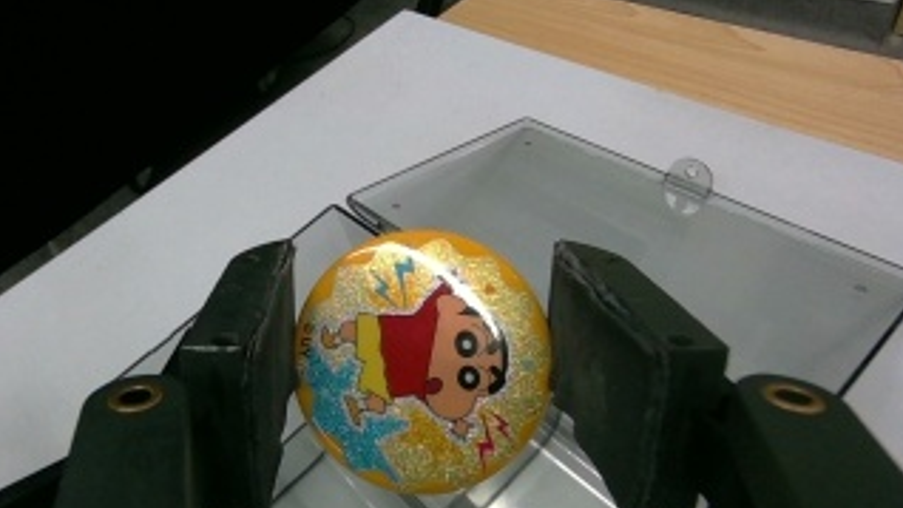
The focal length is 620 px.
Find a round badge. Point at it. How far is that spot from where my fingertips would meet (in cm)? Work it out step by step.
Where the fingertips would meet: pixel (417, 285), depth ≈ 11.2 cm
Round badge: pixel (421, 347), depth ≈ 8.9 cm
Forward = object depth - fingertip depth = 8.9 - 11.2 = -2.3 cm
Right of the fingertips ≈ -0.1 cm
Down from the fingertips ≈ 0.8 cm
Straight-line distance = sqrt(forward^2 + right^2 + down^2) = sqrt((-2.3)^2 + (-0.1)^2 + 0.8^2) = 2.4 cm
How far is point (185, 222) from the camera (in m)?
0.360
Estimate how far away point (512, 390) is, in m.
0.087
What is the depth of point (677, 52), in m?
0.370
